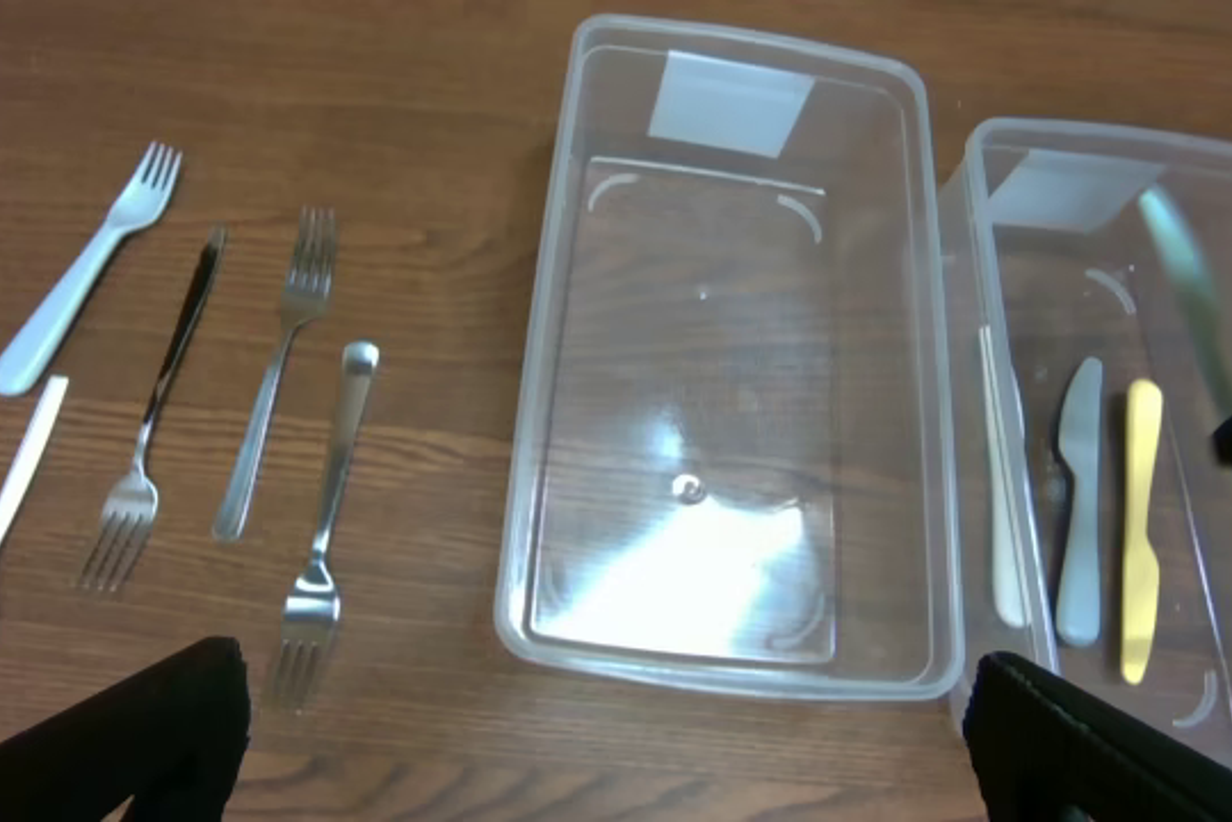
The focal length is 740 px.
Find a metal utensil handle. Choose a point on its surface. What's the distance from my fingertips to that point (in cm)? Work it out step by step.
Where the fingertips would meet: pixel (604, 676), depth: about 9.5 cm
Metal utensil handle: pixel (359, 361), depth: about 40.1 cm
Ahead = object depth - fingertip depth = 40.1 - 9.5 = 30.6 cm
Right of the fingertips: about -13.6 cm
Down from the fingertips: about -6.2 cm
Distance = sqrt(ahead^2 + right^2 + down^2) = sqrt(30.6^2 + (-13.6)^2 + (-6.2)^2) = 34.1 cm
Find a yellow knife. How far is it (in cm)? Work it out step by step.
Pixel: (1144, 398)
Edges: (1137, 683), (1145, 380)
Size in pixels = sqrt((1145 - 1137)^2 + (683 - 380)^2) = 303 px
Physical size: about 17.4 cm
Distance = focal length * physical size / size in pixels = 740 * 17.4 / 303 = 42.5 cm
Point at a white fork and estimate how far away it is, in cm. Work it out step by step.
Pixel: (140, 204)
Edges: (2, 393), (176, 150)
Size in pixels = sqrt((176 - 2)^2 + (393 - 150)^2) = 299 px
Physical size: about 16.4 cm
Distance = focal length * physical size / size in pixels = 740 * 16.4 / 299 = 40.6 cm
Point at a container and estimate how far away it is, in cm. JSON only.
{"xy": [733, 555], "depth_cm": 39.0}
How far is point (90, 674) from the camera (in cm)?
33.6
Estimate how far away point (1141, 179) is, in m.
0.412
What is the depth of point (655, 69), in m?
0.396
